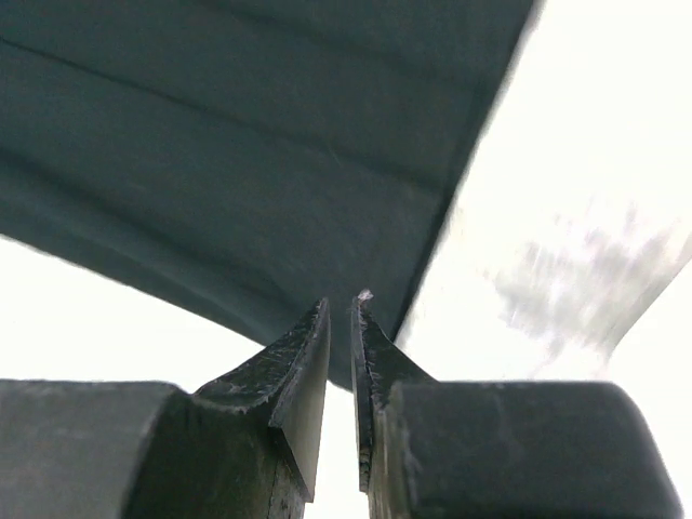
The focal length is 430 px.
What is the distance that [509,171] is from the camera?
200mm

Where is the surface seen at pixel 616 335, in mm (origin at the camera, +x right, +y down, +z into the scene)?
(134, 40, 215)

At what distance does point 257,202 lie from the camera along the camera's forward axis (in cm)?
22.4

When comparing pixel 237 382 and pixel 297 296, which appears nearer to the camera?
pixel 237 382

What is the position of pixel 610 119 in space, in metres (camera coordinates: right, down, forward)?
(0.114, -0.061, 0.188)

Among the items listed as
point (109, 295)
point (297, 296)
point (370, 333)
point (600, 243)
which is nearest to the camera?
point (370, 333)

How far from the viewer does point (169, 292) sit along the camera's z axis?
0.802 ft

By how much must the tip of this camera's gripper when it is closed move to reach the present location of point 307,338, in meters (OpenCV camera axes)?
(-0.007, 0.002, -0.042)

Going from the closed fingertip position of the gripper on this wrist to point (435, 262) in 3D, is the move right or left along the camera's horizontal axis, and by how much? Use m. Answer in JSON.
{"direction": "right", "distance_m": 0.047}

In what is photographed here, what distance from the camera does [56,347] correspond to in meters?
0.274

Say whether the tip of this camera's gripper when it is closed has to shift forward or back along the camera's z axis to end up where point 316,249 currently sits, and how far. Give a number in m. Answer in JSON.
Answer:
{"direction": "forward", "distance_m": 0.077}

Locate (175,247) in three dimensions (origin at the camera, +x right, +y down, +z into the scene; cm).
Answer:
(-9.9, -0.6, 23.5)

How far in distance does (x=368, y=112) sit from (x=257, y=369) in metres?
0.150

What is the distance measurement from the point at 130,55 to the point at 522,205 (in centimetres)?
20.7

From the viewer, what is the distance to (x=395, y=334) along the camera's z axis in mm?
234

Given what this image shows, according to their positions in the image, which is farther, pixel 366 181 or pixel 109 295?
pixel 109 295

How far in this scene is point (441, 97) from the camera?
0.196 metres

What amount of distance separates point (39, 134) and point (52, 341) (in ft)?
0.431

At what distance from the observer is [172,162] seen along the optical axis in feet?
0.732

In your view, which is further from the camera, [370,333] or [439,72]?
[439,72]

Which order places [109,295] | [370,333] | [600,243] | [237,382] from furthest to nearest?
[109,295], [600,243], [370,333], [237,382]

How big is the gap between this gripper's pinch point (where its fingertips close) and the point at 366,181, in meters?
0.085

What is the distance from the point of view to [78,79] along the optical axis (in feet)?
0.709

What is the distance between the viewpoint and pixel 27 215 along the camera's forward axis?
0.803 ft

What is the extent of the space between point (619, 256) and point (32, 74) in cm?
31.0

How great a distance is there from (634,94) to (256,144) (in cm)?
17.5

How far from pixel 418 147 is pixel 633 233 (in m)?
0.109
